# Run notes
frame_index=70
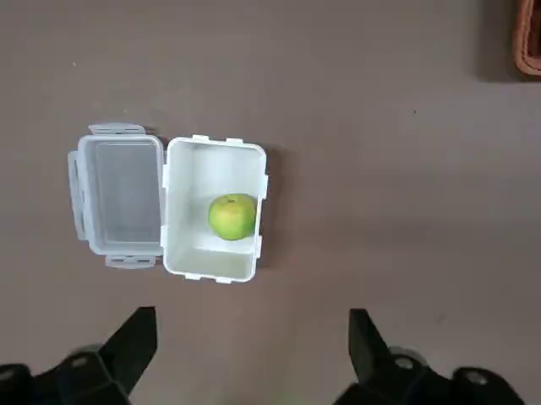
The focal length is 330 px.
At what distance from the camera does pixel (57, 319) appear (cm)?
67.4
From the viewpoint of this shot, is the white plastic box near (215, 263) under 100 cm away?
Yes
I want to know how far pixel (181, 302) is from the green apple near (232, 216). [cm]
26.1
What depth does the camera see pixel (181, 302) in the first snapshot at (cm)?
65.2
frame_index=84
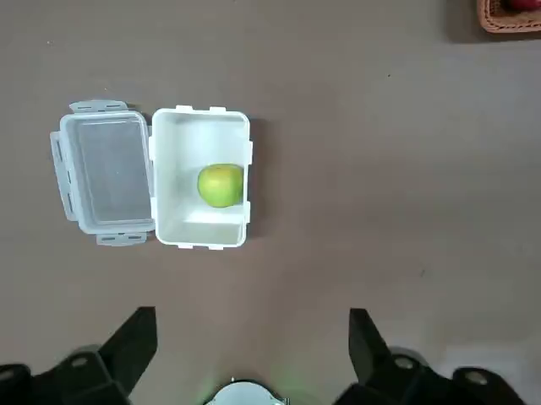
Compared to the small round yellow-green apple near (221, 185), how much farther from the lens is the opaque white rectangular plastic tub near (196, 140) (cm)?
8.7
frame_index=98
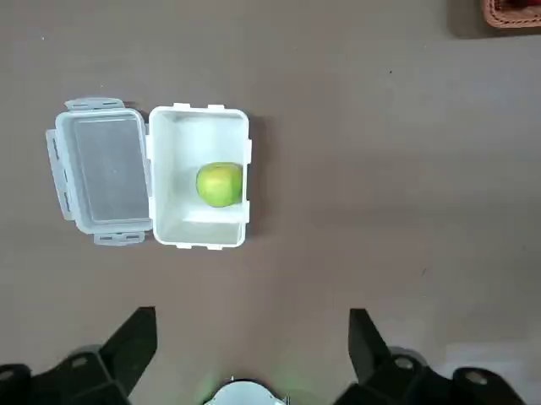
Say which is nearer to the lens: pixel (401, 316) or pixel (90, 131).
pixel (90, 131)
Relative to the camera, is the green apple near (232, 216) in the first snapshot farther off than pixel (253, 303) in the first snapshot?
No
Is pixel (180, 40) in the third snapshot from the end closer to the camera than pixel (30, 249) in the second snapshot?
Yes
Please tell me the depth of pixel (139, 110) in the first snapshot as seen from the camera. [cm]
58.1
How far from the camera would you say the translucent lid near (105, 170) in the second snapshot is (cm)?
61.9
